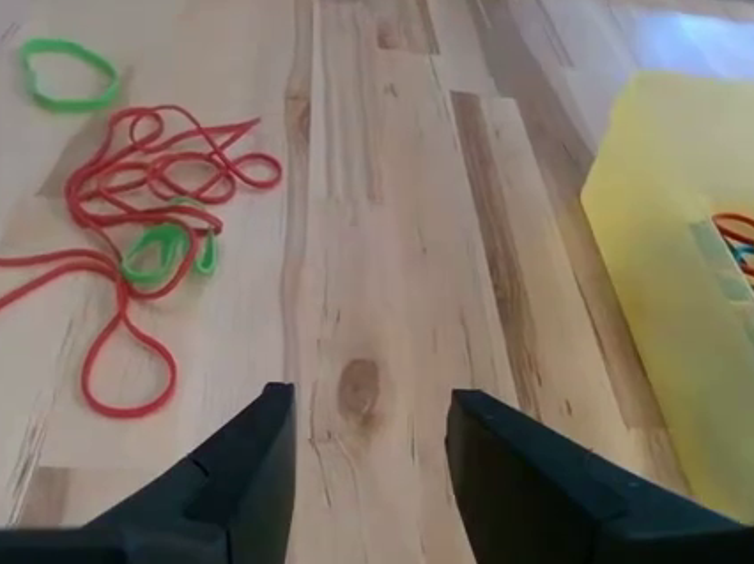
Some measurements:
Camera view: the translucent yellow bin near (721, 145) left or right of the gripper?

Right

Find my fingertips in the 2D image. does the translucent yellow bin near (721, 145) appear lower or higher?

Higher

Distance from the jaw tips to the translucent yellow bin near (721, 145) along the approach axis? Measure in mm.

About 221 millimetres

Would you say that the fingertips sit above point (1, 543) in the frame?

Yes

